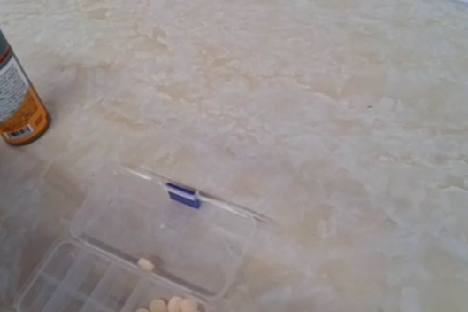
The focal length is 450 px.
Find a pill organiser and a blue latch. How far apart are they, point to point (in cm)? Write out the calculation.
Pill organiser: at (84, 293), depth ≈ 31.0 cm
Blue latch: at (187, 196), depth ≈ 33.7 cm
Offset in the image plane ≈ 10.0 cm
Depth offset = 33.7 - 31.0 = 2.7 cm
Total distance = √(offset in the image plane² + depth offset²) = √(10.0² + 2.7²) = 10.4 cm
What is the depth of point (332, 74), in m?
0.413
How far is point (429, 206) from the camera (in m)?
0.311
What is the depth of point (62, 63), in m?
0.492
